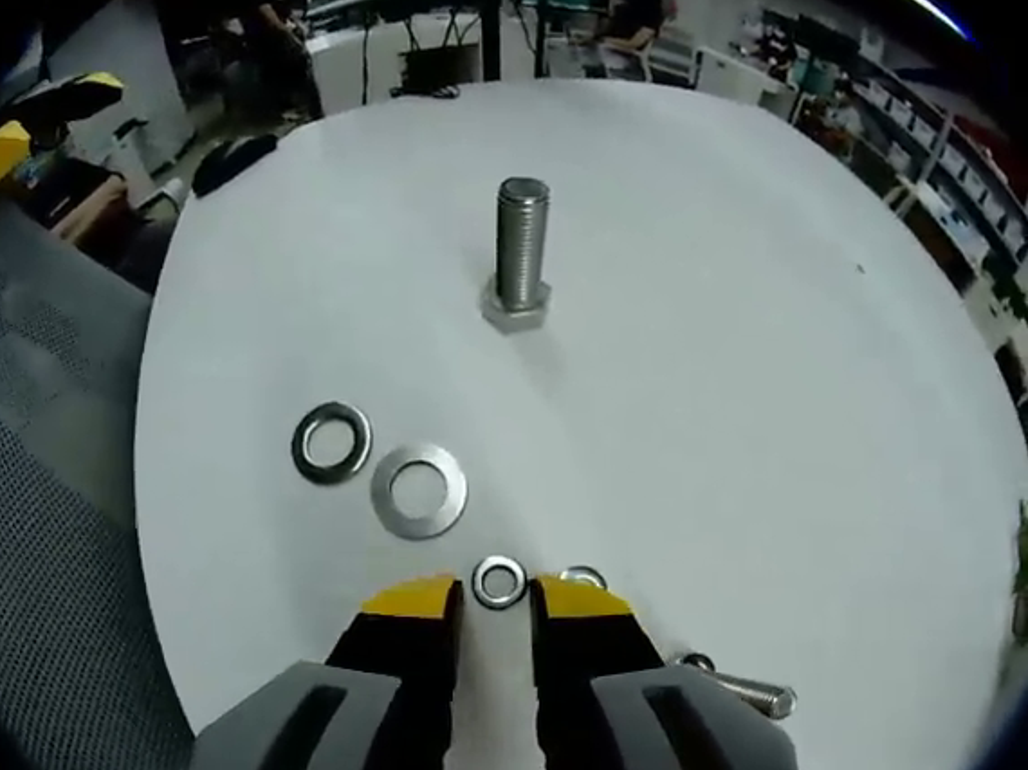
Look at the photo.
Query: Would the grey washer at pixel [403, 525] make it through a 7 centimeters-wide passage?
1: Yes
2: No
Result: 1
Query: From where this photo was taken, how far away is the grey washer at pixel [403, 525]?
1: 6 centimeters
2: 13 centimeters
Result: 2
Query: depth from camera for the small washer at pixel [495, 565]
1: 8 centimeters
2: 13 centimeters
Result: 2
Query: Judging from the image, how far is the grey washer at pixel [403, 525] from the small washer at pixel [495, 565]?
1: 2 centimeters
2: 5 centimeters
3: 4 centimeters
Result: 3
